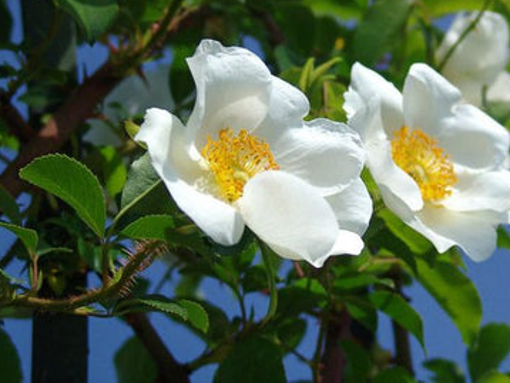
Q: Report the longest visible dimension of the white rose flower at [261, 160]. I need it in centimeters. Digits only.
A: 8.1
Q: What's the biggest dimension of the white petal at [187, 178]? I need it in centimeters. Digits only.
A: 4.8
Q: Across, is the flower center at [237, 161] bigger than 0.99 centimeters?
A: yes
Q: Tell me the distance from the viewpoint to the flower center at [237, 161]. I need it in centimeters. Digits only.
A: 48.2
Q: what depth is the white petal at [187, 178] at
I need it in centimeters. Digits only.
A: 47.1
